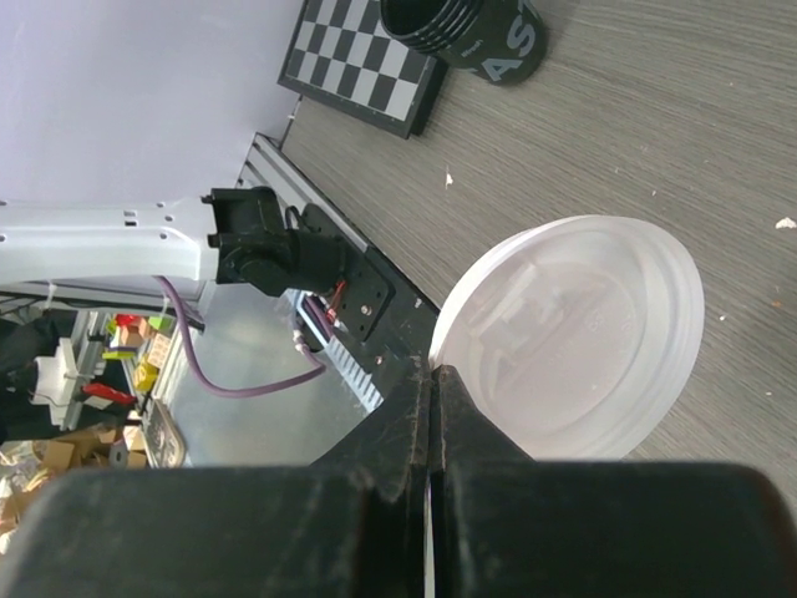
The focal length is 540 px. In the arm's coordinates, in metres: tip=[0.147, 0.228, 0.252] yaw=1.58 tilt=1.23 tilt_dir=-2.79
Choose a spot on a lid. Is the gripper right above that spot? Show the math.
Lid: pixel (568, 327)
Where the gripper would land: (713, 398)
Error right in the image ≈ 0.021 m, after correcting for the viewing angle (in raw pixels, the point is left of the landing spot)
Error up in the image ≈ 0.015 m
Image right, in the arm's axes = (cos(yaw), sin(yaw)) = (cos(1.58), sin(1.58)) = (-0.009, 1.000)
Image up, in the arm's axes = (-sin(yaw), cos(yaw)) = (-1.000, -0.009)
Move = error right × image right + error up × image up = 0.021 × (-0.009, 1.000) + 0.015 × (-1.000, -0.009) = (-0.015, 0.021) m
Goal = tip + move = (0.147, 0.228) + (-0.015, 0.021) = (0.132, 0.249) m
Distance to move = √((-0.015)² + 0.021²) = 0.026 m
Lined up (within 0.02 m)? 0.026 ≥ 0.02, so no
